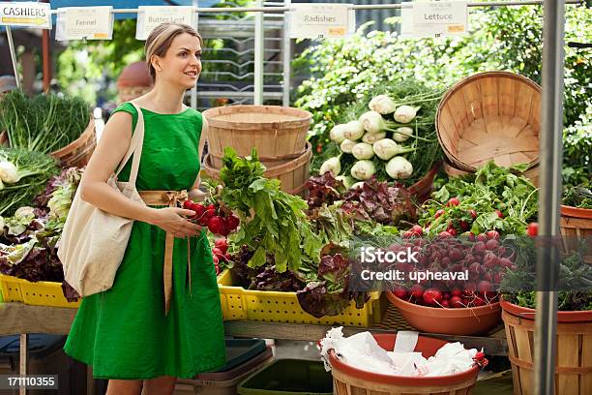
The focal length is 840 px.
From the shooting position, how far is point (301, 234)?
3422mm

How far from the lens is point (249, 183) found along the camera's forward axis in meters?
3.15

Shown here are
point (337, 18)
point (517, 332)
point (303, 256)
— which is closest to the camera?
point (517, 332)

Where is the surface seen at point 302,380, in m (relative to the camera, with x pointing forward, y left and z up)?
(4.23, -0.03, -0.92)

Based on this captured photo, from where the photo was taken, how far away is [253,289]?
11.9 ft

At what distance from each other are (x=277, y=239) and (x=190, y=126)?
552 millimetres

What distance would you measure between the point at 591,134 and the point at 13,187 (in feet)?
10.6

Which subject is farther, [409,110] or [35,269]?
[409,110]

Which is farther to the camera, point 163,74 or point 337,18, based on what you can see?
point 337,18

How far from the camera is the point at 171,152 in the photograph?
3.10 m

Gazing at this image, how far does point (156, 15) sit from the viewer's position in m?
4.54

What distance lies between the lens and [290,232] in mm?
3281

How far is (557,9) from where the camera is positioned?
2.16 m

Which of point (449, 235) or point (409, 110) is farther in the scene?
point (409, 110)

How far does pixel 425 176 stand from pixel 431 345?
1688 millimetres

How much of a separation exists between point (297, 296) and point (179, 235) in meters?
0.62

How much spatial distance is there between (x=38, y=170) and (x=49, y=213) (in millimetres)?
562

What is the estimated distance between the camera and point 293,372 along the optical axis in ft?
13.9

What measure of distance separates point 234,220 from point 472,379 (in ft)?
3.42

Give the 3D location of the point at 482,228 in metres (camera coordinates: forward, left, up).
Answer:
(3.61, -0.80, -0.13)

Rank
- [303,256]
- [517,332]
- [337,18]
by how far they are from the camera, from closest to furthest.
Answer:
[517,332] < [303,256] < [337,18]

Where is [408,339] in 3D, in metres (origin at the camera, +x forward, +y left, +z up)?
(3.27, -0.44, -0.55)

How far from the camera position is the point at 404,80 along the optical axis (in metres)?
5.27
